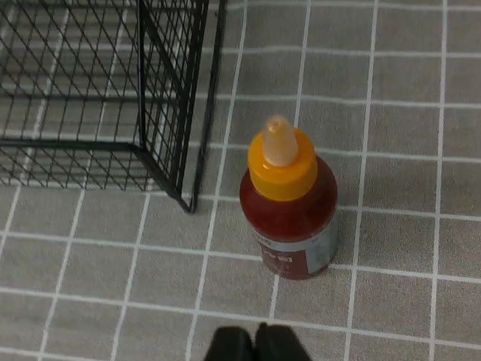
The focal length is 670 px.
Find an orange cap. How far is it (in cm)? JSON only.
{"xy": [283, 158], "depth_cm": 29.9}
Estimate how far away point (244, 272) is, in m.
0.437
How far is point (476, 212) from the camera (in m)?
0.426
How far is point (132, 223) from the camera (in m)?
0.463
